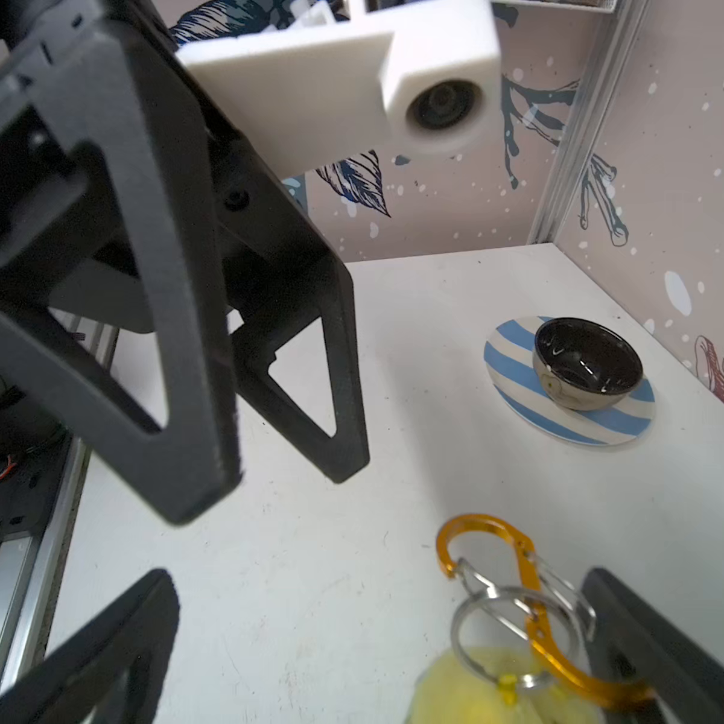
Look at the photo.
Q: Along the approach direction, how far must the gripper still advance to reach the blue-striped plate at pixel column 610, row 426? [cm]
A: 31.1 cm.
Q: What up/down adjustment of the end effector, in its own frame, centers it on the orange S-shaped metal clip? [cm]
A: Down by 0.6 cm.
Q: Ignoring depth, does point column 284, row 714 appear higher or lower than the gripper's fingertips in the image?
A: Lower.
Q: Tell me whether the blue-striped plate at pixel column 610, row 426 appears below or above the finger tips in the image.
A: Above.
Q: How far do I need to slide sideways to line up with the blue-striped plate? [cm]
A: Right by 25.6 cm.
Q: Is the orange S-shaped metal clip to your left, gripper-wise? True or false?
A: False.
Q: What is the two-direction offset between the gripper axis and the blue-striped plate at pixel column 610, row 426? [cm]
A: Right by 25.6 cm, then down by 17.6 cm.
